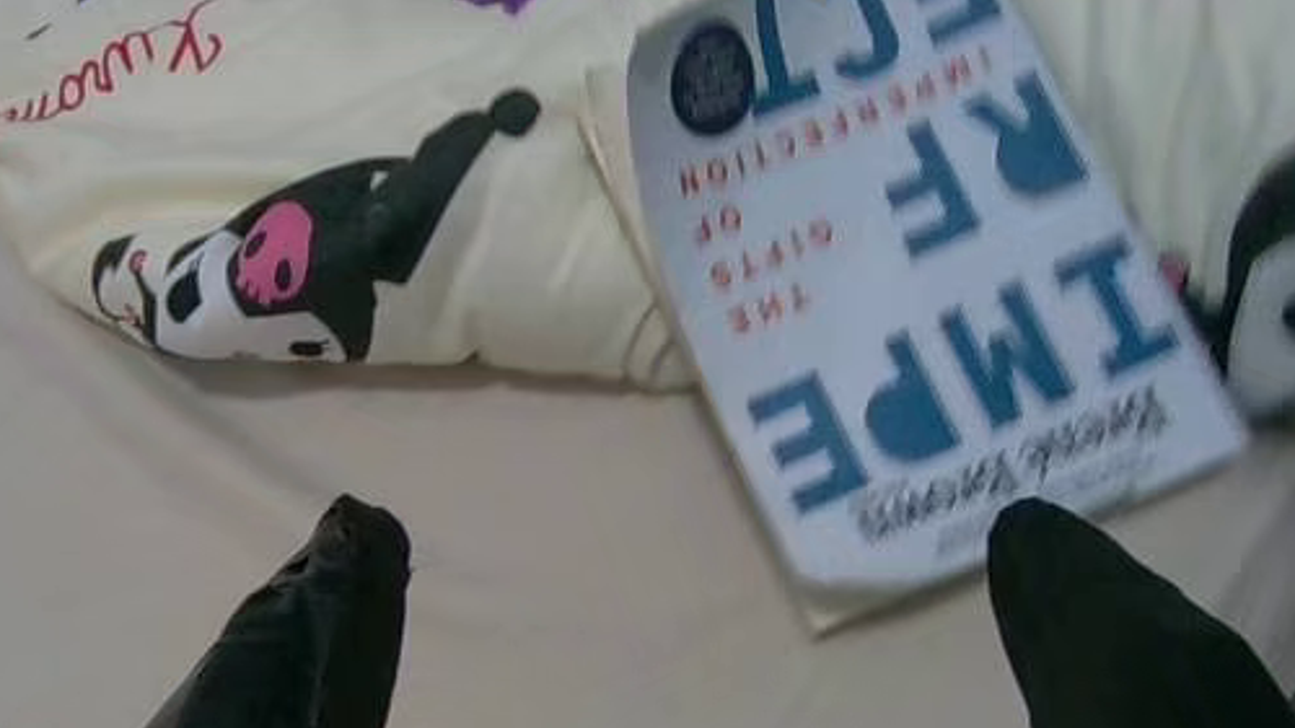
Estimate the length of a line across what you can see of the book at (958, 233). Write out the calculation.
Actual size ~ 14.1 cm
Edge pixels: (693, 357), (1101, 167)
Size in pixels = sqrt((1101 - 693)**2 + (357 - 167)**2) = 450 px
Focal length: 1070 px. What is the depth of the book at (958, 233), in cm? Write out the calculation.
Distance from the camera = focal length * actual size / size in pixels = 1070 * 14.1 / 450 = 33.5 cm
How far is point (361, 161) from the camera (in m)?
0.42
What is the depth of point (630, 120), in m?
0.32
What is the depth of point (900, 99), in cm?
34.3
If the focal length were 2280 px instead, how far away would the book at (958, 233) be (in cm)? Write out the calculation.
Distance from the camera = focal length * actual size / size in pixels = 2280 * 14.1 / 450 = 71.4 cm
